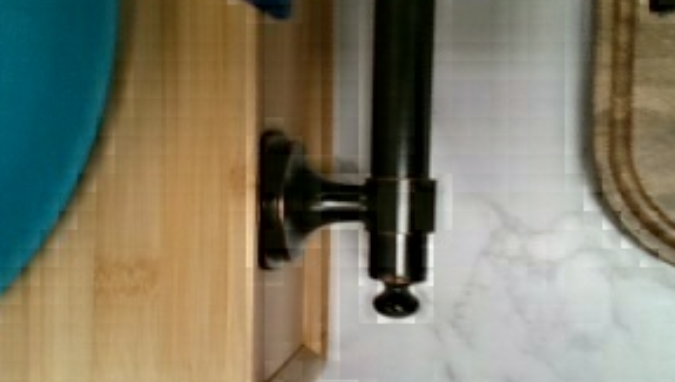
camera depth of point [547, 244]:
32.7 centimetres
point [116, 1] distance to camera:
20.2 centimetres
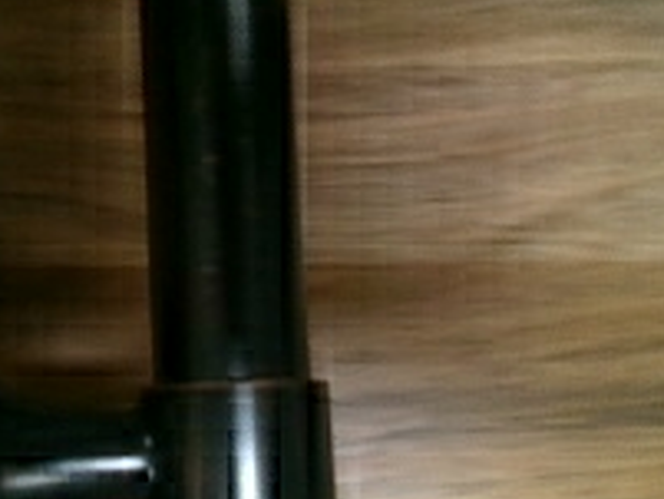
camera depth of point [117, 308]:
20.2 centimetres
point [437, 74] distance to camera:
21.7 centimetres
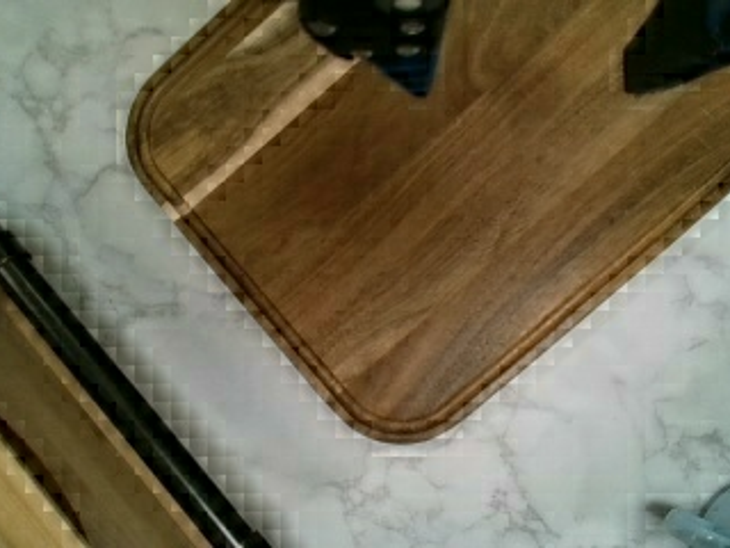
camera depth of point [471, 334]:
44.9 centimetres
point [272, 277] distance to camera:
46.7 centimetres
